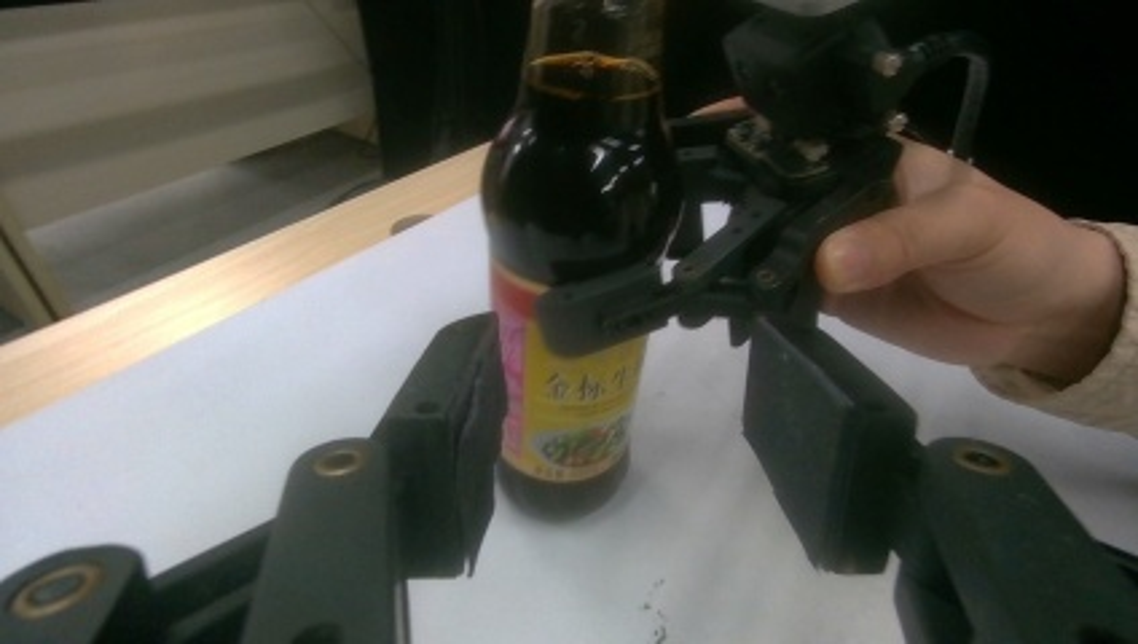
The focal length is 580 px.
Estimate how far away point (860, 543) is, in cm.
7.6
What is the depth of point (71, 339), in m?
0.360
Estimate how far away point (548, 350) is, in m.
0.179
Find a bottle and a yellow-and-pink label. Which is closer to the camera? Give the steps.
Bottle: at (583, 194), depth ≈ 16.6 cm
Yellow-and-pink label: at (570, 395), depth ≈ 20.8 cm
Comparison: 16.6 < 20.8
Answer: bottle
